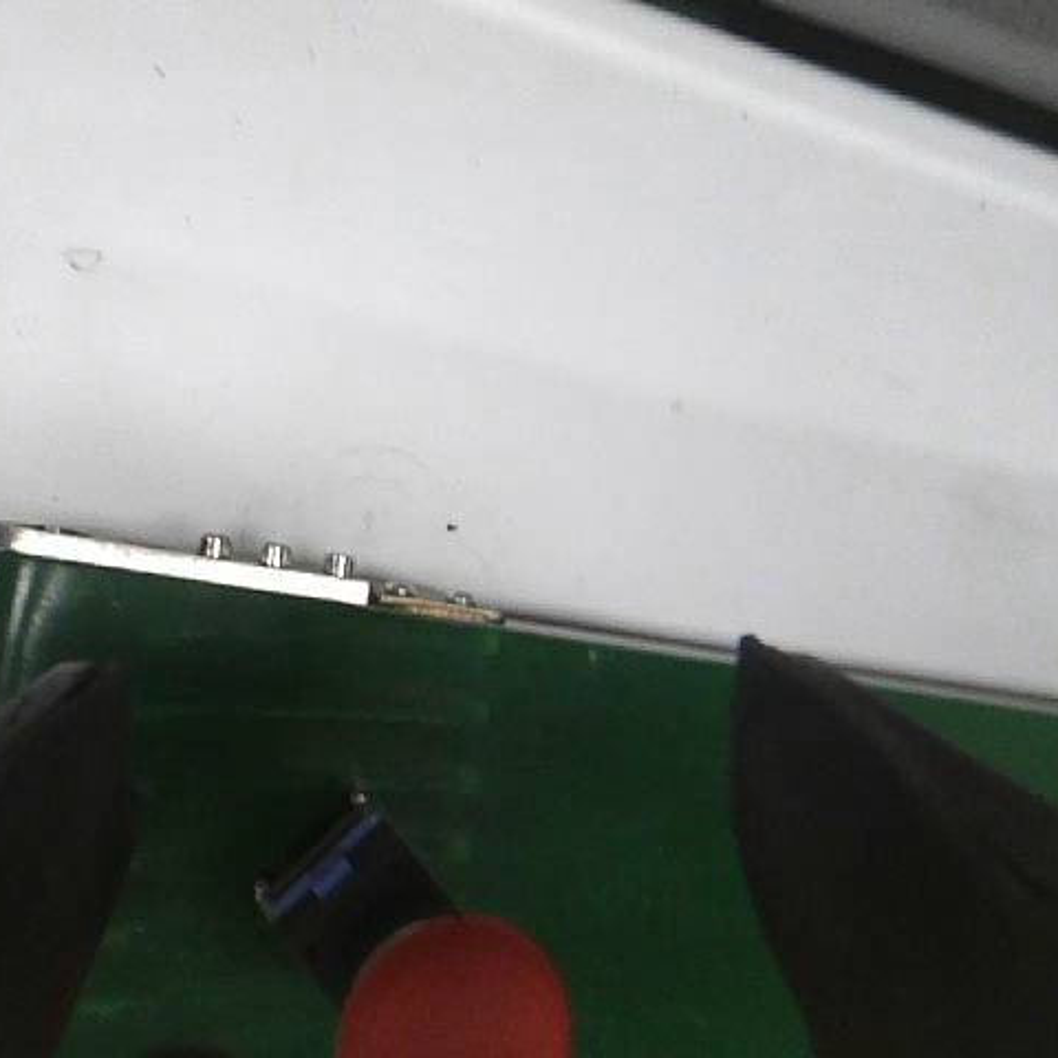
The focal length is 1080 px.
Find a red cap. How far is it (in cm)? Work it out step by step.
Pixel: (461, 986)
Edges: (353, 986), (563, 986)
Apparent span = 563 - 353 = 210 px
Physical span ≈ 3.4 cm
Distance from the camera = focal length * physical span / apparent span = 1080 * 3.4 / 210 = 17.5 cm
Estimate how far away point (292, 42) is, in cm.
30.8
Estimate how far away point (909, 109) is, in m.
0.369
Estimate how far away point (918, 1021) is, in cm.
8.0
